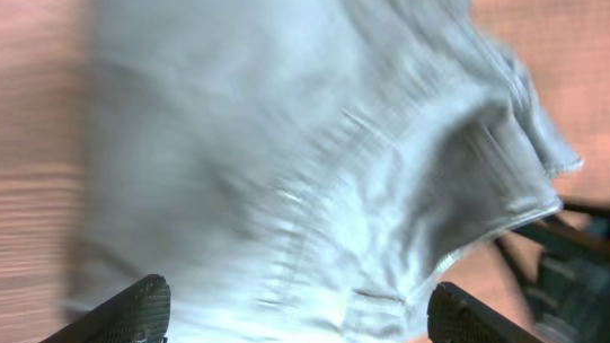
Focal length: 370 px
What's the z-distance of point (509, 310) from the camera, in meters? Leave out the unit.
0.396
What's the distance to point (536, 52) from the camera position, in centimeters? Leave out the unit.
29.0
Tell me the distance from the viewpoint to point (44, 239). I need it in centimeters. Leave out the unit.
22.7
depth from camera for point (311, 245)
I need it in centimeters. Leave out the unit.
28.8
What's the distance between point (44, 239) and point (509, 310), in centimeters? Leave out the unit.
43.3
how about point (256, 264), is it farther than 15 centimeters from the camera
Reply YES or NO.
YES
